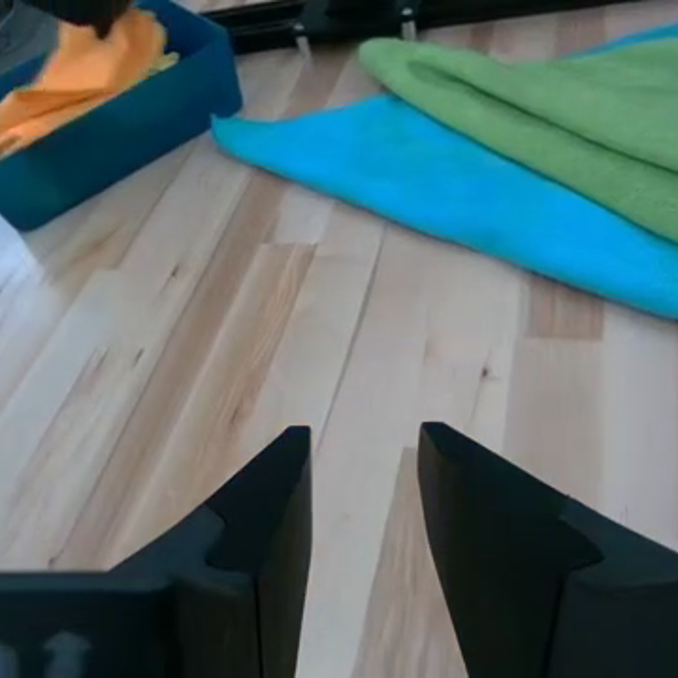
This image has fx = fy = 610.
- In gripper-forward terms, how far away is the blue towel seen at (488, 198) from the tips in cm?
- 30.2 centimetres
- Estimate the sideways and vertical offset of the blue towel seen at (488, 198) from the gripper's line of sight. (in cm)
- 10.6 centimetres right, then 1.0 centimetres up
